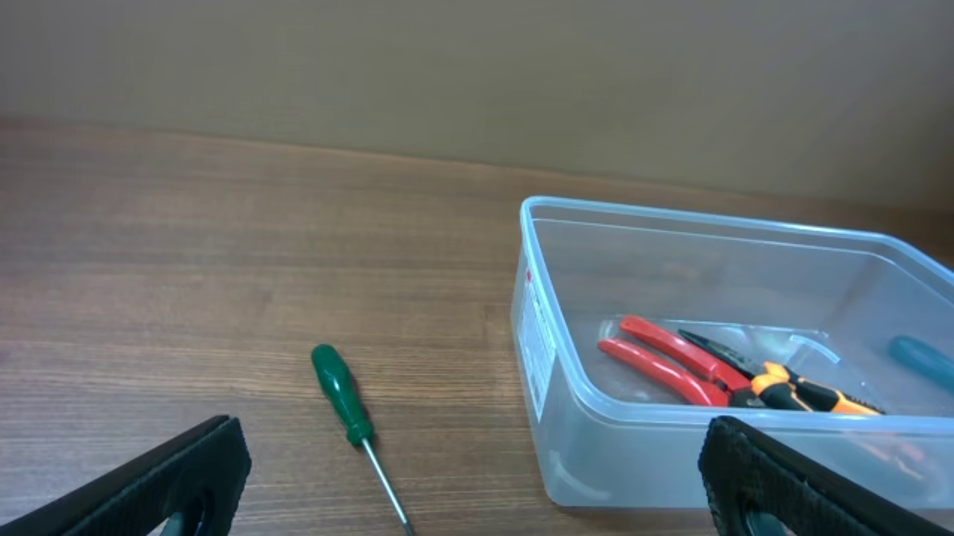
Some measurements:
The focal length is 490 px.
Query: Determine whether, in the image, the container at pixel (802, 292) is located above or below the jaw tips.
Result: above
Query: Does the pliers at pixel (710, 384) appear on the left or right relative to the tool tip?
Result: right
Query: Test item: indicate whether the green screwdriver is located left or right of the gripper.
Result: left
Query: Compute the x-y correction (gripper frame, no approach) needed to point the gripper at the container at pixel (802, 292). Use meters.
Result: right: 0.270 m and down: 0.122 m
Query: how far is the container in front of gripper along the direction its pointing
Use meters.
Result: around 0.282 m
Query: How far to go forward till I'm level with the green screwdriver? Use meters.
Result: around 0.156 m
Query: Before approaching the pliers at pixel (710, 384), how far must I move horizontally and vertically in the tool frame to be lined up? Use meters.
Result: right: 0.155 m and down: 0.140 m
